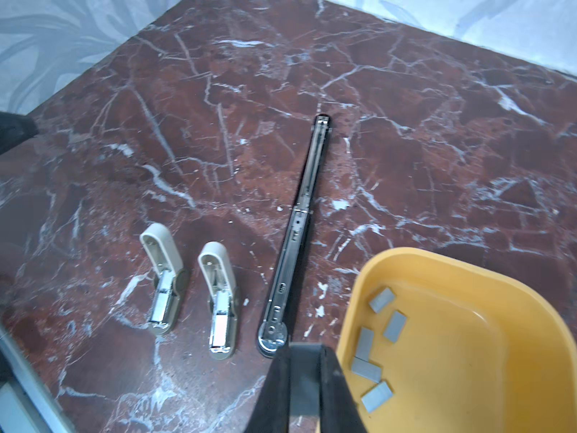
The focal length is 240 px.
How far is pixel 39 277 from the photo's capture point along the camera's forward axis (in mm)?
319

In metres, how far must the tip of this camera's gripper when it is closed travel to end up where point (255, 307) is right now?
0.186

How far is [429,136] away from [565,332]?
24.9cm

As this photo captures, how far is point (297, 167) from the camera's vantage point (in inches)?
13.39

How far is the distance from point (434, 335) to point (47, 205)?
51.6 cm

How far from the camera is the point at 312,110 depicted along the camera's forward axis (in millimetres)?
381

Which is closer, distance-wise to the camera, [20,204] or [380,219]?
[380,219]

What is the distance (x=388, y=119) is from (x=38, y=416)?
20.51 inches

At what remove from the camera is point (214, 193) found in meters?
0.338

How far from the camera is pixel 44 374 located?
0.271 metres

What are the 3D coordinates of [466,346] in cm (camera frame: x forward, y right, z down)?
(22.6, 17.3, 11.8)

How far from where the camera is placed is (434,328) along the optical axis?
23.5 cm

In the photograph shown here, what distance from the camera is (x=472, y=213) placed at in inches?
11.13

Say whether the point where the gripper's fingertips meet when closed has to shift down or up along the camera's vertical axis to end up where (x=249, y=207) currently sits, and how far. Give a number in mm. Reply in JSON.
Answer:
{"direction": "up", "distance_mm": 62}

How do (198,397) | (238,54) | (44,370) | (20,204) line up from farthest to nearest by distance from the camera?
(238,54) > (20,204) > (44,370) > (198,397)

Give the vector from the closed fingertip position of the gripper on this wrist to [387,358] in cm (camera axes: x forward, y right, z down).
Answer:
(13.6, 9.2, 7.7)

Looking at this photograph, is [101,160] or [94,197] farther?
[101,160]

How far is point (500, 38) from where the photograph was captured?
0.400m

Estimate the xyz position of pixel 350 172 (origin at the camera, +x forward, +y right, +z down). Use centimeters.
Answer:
(32.7, 8.5, -5.6)

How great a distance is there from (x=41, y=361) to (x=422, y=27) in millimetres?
737

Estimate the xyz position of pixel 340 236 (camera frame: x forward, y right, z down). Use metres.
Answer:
(0.291, 0.064, 0.023)

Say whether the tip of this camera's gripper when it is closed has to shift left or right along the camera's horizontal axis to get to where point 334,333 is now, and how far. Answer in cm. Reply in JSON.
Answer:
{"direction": "right", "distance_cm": 4.4}

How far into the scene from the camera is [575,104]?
32.8cm

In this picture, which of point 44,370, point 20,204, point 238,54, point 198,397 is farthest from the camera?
point 238,54

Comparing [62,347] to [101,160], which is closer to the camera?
[62,347]

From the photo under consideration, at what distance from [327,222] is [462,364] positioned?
0.616 ft

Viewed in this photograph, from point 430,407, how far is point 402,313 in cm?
7.6
